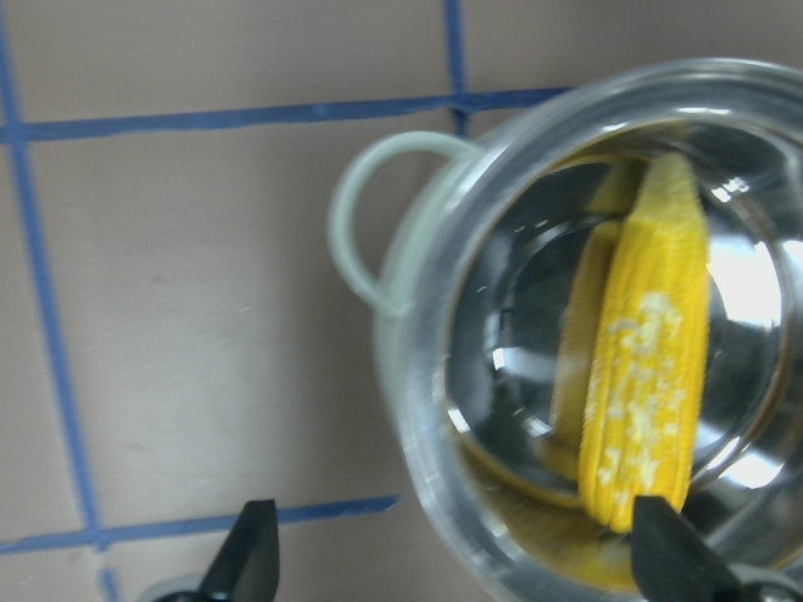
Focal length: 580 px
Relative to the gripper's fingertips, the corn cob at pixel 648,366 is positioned 11cm right, 1cm up and 12cm forward.
